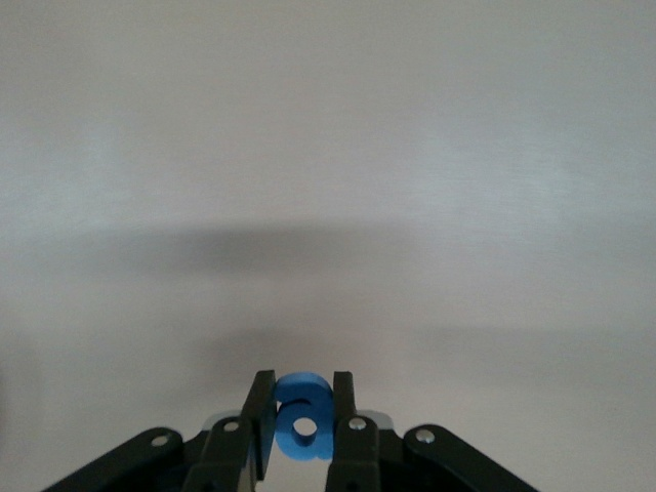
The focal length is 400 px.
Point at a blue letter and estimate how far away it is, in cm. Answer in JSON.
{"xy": [302, 414], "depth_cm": 13.8}
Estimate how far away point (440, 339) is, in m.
0.249
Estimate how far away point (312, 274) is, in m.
0.252
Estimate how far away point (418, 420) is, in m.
0.254
